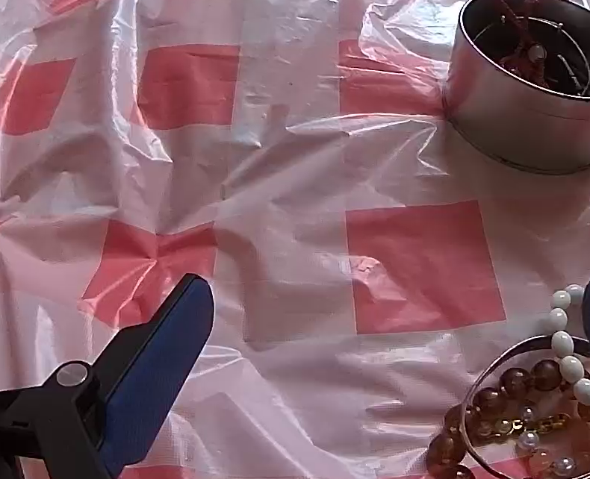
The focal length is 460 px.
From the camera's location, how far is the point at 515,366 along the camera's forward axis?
15.0 cm

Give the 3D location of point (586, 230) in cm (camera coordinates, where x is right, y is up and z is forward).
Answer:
(12.6, 0.0, 17.3)

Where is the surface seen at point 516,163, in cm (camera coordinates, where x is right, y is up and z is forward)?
(10.4, 3.4, 19.7)

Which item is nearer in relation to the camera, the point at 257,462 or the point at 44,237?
the point at 257,462

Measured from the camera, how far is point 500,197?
0.614ft

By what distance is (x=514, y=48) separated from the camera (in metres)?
0.212

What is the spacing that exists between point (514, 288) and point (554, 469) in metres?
0.074

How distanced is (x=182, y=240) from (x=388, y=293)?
91 millimetres

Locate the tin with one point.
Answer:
(544, 83)

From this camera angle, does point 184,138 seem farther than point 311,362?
Yes

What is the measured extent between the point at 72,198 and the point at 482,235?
187 mm

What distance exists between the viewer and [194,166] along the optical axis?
21.5 cm

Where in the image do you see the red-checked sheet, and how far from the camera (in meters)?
(414, 277), 0.174 meters

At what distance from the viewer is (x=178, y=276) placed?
18.8 cm

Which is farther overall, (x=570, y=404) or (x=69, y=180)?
(x=69, y=180)

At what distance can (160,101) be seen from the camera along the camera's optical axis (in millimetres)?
229

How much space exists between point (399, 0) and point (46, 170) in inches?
9.36

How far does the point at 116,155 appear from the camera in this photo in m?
0.209

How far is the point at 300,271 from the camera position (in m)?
0.180
